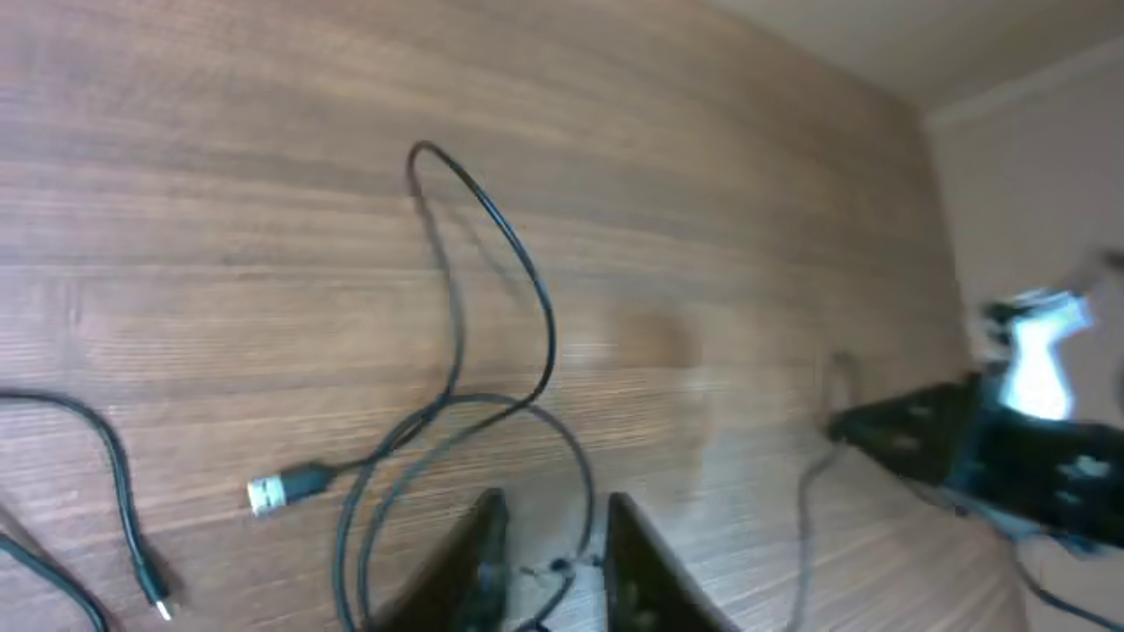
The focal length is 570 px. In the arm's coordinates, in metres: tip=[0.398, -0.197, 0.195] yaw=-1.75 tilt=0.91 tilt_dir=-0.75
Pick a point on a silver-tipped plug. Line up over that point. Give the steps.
Silver-tipped plug: pixel (276, 492)
Spot straight below the gripper: (304, 488)
Error right in the picture: about -0.011 m
Error up in the picture: about -0.001 m
Picture right, in the arm's axes = (cos(yaw), sin(yaw)) = (cos(-1.75), sin(-1.75)) = (-0.178, -0.984)
Picture up, in the arm's axes = (-sin(yaw), cos(yaw)) = (0.984, -0.178)
Move = error right * picture right + error up * picture up = -0.011 * (-0.178, -0.984) + (-0.001) * (0.984, -0.178) = (0.001, 0.011) m
New position = tip + move = (0.398, -0.197) + (0.001, 0.011) = (0.399, -0.186) m
Distance to move = sqrt(0.001^2 + 0.011^2) = 0.011 m
Lined up before moving (within 0.02 m)? 0.011 < 0.02, so yes
